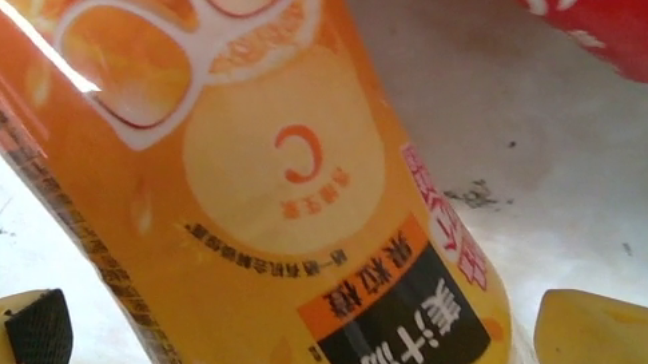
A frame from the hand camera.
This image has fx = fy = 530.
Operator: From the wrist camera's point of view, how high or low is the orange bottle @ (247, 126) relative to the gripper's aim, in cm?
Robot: Up: 5 centimeters
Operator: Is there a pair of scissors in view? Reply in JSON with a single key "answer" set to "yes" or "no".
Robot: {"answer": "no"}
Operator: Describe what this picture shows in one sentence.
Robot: An orange drink bottle with Chinese writing on its label lies upside down in view on a pale, marked surface, with yellow gripper fingers at the bottom edges and a red object in the top right corner.
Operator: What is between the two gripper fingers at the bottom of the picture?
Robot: the lower part of the orange bottle
